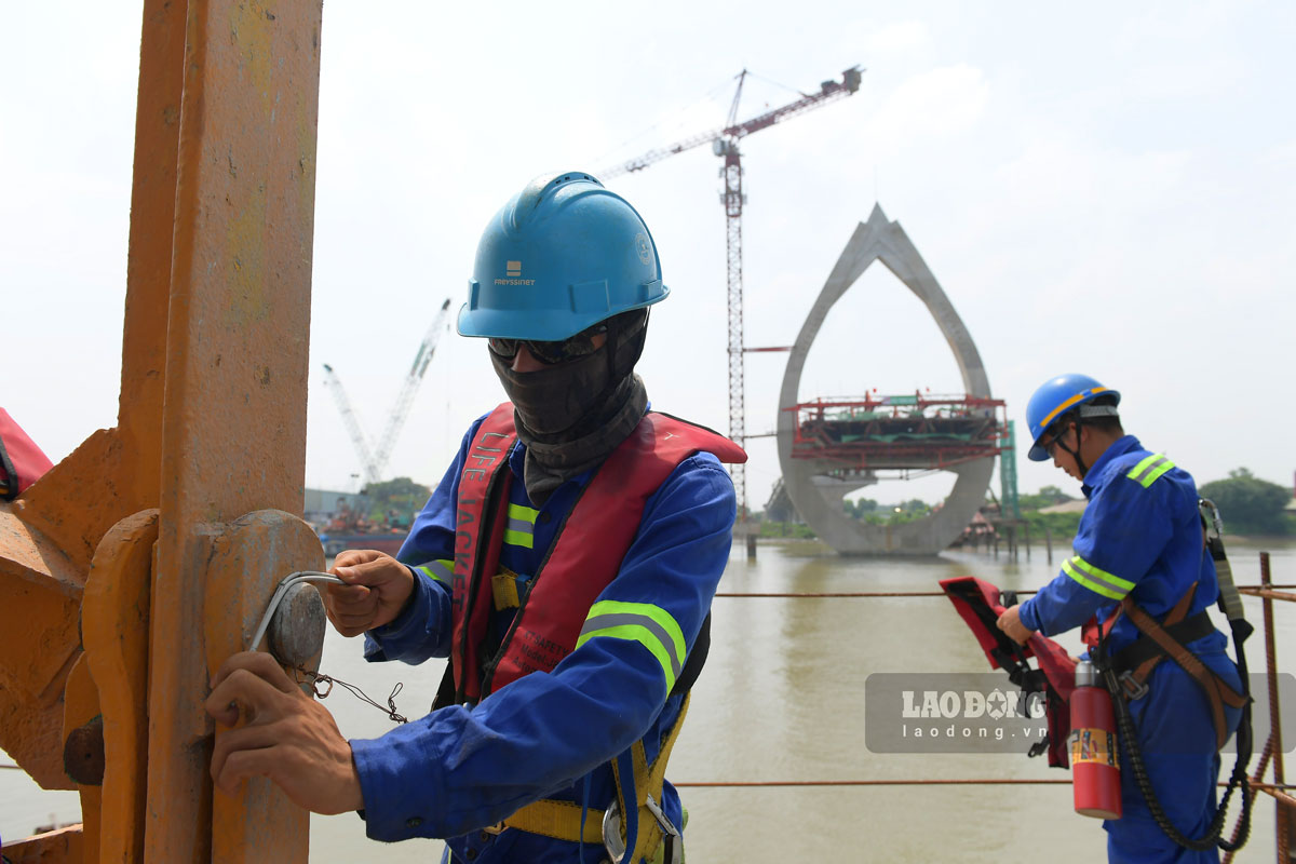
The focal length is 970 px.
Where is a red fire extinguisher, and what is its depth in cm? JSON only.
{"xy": [1094, 747], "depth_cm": 208.2}
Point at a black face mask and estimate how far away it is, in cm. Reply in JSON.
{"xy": [577, 407], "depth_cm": 122.8}
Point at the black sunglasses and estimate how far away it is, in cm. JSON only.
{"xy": [551, 348], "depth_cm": 120.3}
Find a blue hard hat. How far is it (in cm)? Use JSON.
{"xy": [559, 261], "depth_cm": 118.6}
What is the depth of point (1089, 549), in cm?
206.4
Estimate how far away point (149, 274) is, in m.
1.019
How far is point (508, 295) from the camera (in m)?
1.187
